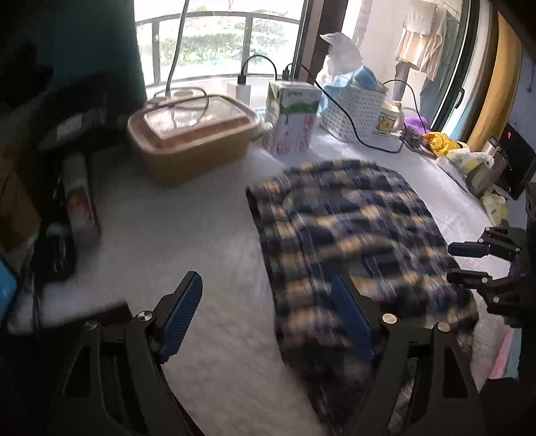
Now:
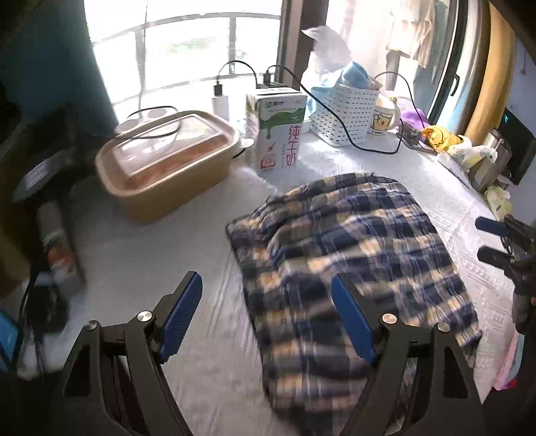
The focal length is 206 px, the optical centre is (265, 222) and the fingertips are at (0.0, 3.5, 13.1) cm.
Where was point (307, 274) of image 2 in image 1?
[317, 227]
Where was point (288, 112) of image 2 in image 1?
[305, 103]
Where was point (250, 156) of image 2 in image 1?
[267, 139]
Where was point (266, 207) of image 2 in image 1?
[282, 175]
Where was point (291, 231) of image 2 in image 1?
[303, 195]
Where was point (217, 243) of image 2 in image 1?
[235, 209]
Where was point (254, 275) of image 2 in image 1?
[271, 225]
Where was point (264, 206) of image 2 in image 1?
[280, 174]
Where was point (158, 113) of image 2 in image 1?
[185, 94]
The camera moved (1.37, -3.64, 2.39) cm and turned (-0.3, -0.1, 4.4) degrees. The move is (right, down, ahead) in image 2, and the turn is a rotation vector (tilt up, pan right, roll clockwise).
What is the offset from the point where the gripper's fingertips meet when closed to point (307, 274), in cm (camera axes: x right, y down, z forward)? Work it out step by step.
Same point in image 1: (317, 227)
Lens distortion: small
With the camera's turn undone = (317, 227) rotated by (0.3, 0.1, -4.4) degrees = (318, 222)
Shift in y = 222 − 274 = -52 px
Pixels from centre = 222 − 222 = 0 px
Depth = (focal length × move down − pixels from centre × move ahead) / shift = (206 × (-3.64) − 0 × 2.39) / (-52) = (-749.84 − 0) / (-52) = -749.84 / (-52) = 14.4 cm
Right of the camera ≈ 3.0 cm
Down from the camera ≈ 3.8 cm
Offset = (right, down, depth) − fingertips = (3.0, 3.8, 14.4) − (0.0, 3.5, 13.1) = (3.0, 0.3, 1.3) cm
Would the fingertips close on that exact spot? maybe
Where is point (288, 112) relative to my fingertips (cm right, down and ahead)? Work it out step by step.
Same point in image 1: (305, 103)
Lens distortion: too large to triangulate
Depth ≈ 21.8 cm
Right of the camera ≈ 2.7 cm
Down from the camera ≈ -12.9 cm
Offset = (right, down, depth) − fingertips = (2.7, -12.9, 21.8) − (0.0, 3.5, 13.1) = (2.7, -16.4, 8.7) cm
Would the fingertips close on that exact spot? no
